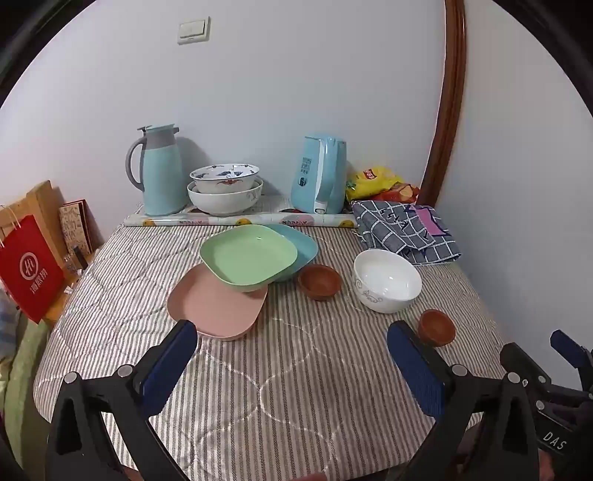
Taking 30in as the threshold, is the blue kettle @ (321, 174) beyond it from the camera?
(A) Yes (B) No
(B)
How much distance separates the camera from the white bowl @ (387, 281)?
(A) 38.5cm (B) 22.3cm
(A)
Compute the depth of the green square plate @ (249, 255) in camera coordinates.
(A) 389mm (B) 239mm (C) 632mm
(A)
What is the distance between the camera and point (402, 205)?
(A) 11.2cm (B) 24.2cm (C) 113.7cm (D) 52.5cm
(D)
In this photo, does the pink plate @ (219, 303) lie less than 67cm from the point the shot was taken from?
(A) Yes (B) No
(A)
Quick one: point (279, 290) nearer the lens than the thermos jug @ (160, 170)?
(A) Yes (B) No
(A)
